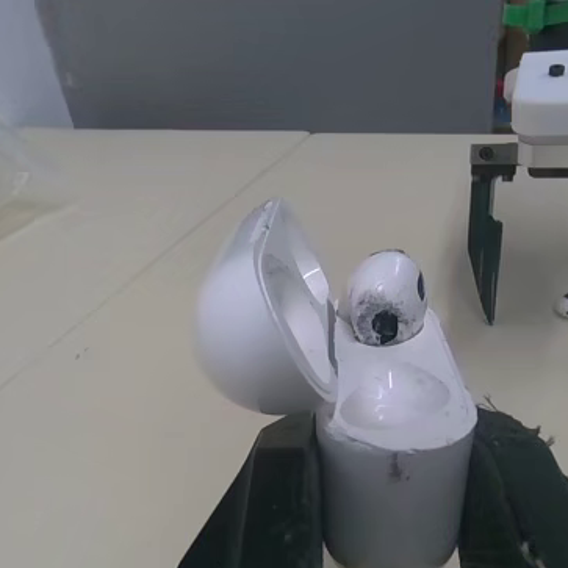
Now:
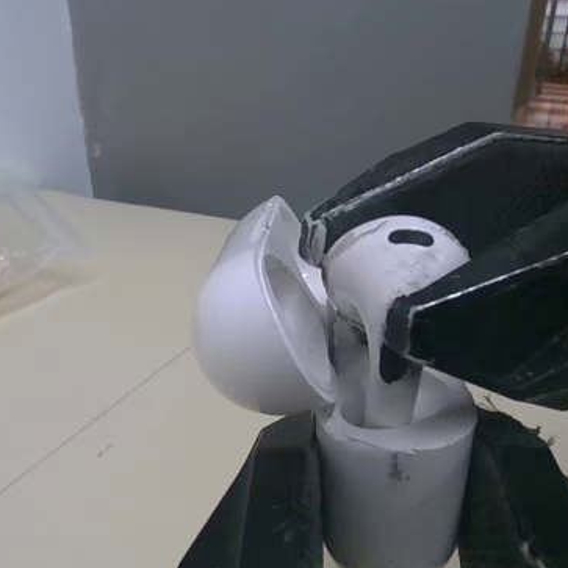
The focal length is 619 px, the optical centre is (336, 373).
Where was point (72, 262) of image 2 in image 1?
[49, 191]
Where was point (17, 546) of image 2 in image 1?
[1, 447]
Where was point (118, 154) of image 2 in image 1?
[90, 80]
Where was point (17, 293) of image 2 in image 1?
out of view
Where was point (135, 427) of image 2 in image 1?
[110, 335]
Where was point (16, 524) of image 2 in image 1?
[0, 429]
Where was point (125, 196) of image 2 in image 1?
[105, 125]
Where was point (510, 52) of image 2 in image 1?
out of view
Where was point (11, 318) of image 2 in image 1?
out of view
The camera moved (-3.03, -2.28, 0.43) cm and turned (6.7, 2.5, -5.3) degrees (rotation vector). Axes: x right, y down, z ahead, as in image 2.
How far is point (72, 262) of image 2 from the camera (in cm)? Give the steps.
Match in image 1: (49, 191)
Lens distortion: small
Without the rotation = (49, 191) rotated by (-6.7, -2.5, 5.3) degrees = (39, 238)
Parallax in x = 39 - 72 = -33 px
Pixels from centre = 39 - 336 = -297 px
Depth = (focal length * move right - pixels from centre * move ahead) / parallax = (619 * (-3.03) - (-297) * 0.43) / (-33) = (-1875.57 - (-127.71)) / (-33) = -1747.86 / (-33) = 53.0 cm
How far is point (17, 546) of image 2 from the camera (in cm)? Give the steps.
Match in image 1: (1, 447)
Lens distortion: small
Without the rotation = (1, 447) rotated by (-6.7, -2.5, 5.3) degrees = (-51, 490)
Parallax in x = -51 - 17 = -68 px
Pixels from centre = -51 - 336 = -387 px
Depth = (focal length * move right - pixels from centre * move ahead) / parallax = (619 * (-3.03) - (-387) * 0.43) / (-68) = (-1875.57 - (-166.41)) / (-68) = -1709.16 / (-68) = 25.1 cm
